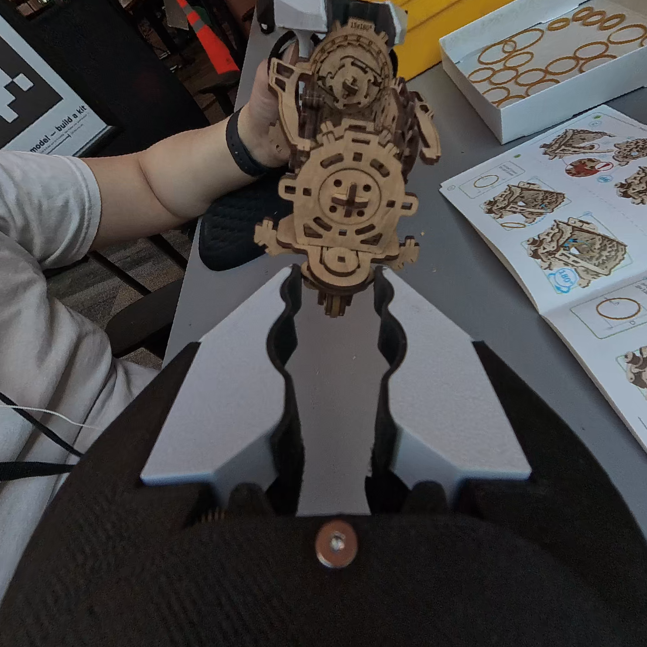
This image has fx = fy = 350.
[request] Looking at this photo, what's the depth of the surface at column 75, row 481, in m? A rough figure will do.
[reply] 0.07 m
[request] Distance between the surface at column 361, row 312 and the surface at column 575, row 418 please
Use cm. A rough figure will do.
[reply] 15 cm
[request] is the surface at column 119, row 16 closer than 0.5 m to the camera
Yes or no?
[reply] no
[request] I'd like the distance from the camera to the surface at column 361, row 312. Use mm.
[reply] 265 mm
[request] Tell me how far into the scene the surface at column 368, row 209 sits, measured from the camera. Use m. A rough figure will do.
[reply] 0.13 m
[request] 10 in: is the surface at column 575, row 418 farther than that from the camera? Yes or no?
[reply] no
